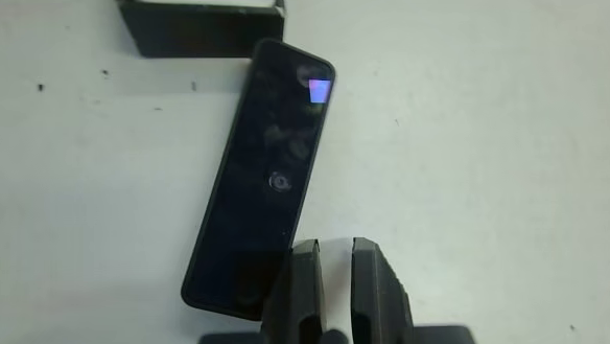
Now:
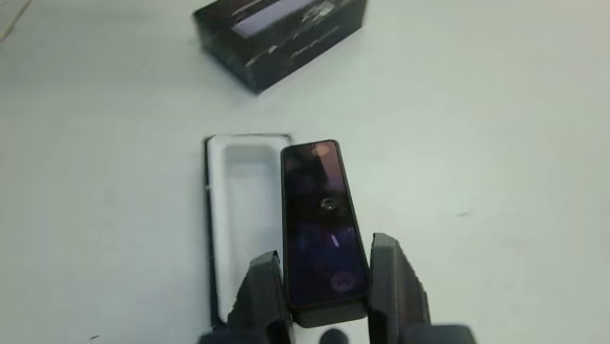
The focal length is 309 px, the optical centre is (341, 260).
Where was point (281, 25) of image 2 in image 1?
out of view
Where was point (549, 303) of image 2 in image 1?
[579, 92]
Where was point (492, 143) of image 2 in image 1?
out of view
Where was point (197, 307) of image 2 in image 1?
[110, 25]
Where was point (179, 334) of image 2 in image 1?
[82, 58]
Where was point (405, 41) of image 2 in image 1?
out of view
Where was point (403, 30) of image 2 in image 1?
out of view
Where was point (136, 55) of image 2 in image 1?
out of view
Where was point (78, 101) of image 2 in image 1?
out of view
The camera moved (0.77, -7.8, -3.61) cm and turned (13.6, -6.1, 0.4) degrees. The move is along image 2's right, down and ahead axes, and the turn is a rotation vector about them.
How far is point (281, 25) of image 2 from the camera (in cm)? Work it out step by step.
In image 1: out of view, so can't triangulate
Estimated depth ≈ 19.8 cm
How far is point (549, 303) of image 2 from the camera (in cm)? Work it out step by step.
In image 1: (579, 92)
Lens distortion: small
Corrected for the turn = (579, 92) rotated by (-13.6, 6.1, -0.4) degrees = (608, 166)
Parallax in y = 166 - 303 = -137 px
Pixels from centre = 166 - 260 = -94 px
Depth = (focal length × move down - pixels from centre × move ahead) / parallax = (309 × (-7.8) - (-94) × (-3.61)) / (-137) = (-2410.2 - 339.34) / (-137) = -2749.54 / (-137) = 20.1 cm
